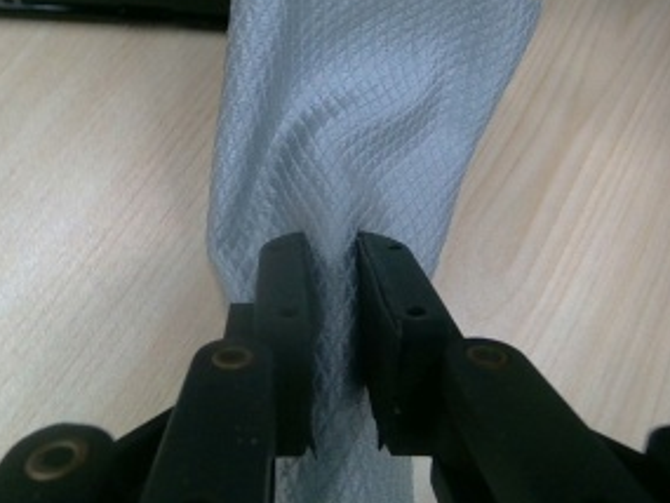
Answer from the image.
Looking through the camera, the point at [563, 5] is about 0.172 meters away.
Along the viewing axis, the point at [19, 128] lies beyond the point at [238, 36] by 0.021 meters.
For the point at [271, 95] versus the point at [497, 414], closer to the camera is the point at [497, 414].
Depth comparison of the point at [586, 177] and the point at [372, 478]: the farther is the point at [586, 177].
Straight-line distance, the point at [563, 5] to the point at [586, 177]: 0.058 meters.
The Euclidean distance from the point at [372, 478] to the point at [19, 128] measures 0.107 meters.
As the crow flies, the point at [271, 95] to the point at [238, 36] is 0.012 meters.
